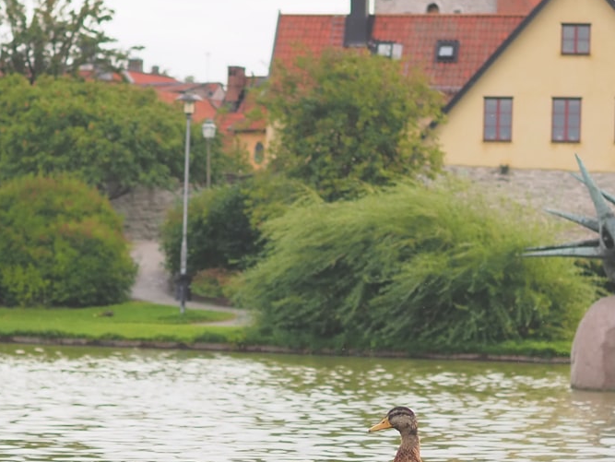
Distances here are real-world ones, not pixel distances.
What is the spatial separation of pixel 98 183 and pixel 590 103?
65.6 ft

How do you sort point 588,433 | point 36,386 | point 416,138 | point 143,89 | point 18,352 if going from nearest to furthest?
1. point 588,433
2. point 36,386
3. point 18,352
4. point 416,138
5. point 143,89

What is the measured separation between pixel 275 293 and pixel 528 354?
6461 mm

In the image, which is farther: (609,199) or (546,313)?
(546,313)

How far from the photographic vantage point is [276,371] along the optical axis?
1294 inches

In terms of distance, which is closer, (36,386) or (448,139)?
(36,386)

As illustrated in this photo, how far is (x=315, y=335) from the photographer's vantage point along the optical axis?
39126mm

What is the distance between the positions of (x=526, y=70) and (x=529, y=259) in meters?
22.0

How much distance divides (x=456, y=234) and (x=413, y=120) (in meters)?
12.1

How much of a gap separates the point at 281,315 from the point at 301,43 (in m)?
14.2

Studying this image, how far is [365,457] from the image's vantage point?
19382 mm

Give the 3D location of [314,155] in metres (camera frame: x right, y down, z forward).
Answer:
(0.22, -2.21, 48.90)

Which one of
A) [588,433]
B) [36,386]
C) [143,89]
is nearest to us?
[588,433]

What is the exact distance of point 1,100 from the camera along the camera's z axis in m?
69.9

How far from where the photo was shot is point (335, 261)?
38.8 meters

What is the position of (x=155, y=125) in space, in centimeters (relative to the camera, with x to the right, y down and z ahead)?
(-623, -430, 6837)

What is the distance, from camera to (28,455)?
18848 millimetres

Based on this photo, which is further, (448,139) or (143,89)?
(143,89)

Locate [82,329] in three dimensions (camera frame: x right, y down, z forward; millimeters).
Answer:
(-5451, 2391, 40469)

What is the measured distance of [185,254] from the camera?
47.7 metres

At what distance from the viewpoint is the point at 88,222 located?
4952cm

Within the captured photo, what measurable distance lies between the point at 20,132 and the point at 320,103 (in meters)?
21.5

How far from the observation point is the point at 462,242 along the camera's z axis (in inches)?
1499
